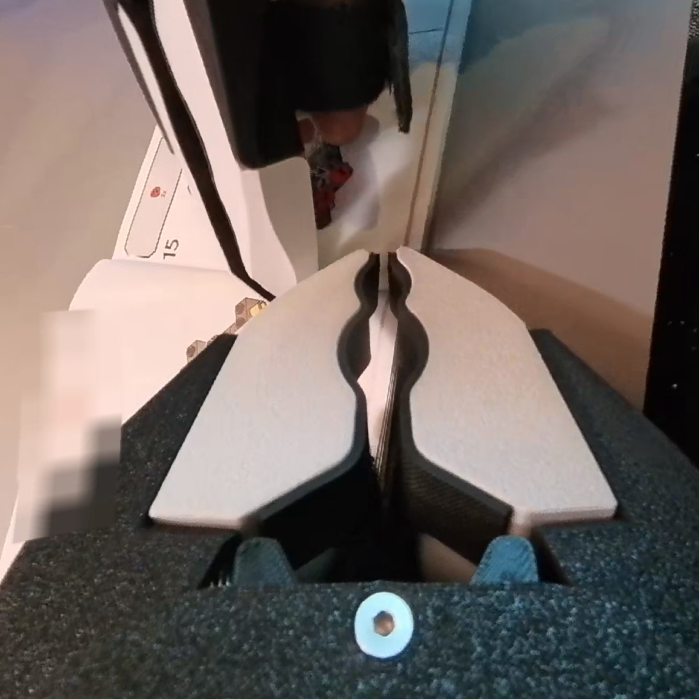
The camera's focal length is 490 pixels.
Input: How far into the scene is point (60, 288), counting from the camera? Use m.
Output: It's roughly 0.210m from the lens.
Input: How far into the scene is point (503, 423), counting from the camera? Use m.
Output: It's roughly 0.077m from the lens.
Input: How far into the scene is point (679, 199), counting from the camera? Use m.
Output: It's roughly 0.119m from the lens.
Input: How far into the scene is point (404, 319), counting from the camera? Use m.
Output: It's roughly 0.103m from the lens.
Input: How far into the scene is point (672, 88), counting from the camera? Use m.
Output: It's roughly 0.120m from the lens.
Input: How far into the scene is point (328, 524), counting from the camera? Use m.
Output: It's roughly 0.077m from the lens.
